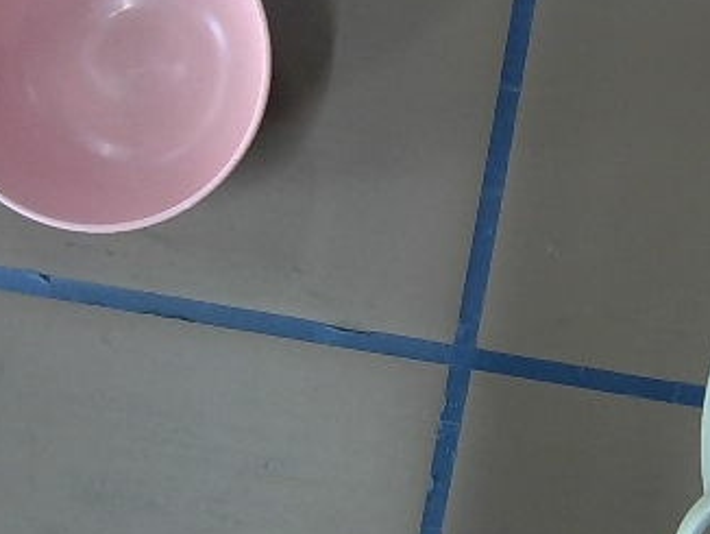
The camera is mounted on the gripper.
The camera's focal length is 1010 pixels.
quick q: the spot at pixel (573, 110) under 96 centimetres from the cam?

Yes.

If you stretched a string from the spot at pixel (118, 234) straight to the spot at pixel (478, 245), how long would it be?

Approximately 16.1 centimetres.

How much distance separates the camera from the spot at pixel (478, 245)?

Approximately 44.8 centimetres.

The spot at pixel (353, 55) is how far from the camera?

Approximately 44.6 centimetres.

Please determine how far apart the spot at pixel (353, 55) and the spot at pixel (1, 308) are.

Approximately 19.5 centimetres.

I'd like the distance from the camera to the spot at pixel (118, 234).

Approximately 46.7 centimetres.

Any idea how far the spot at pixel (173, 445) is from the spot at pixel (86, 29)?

Approximately 18.8 centimetres.

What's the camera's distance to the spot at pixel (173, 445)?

Approximately 47.4 centimetres.

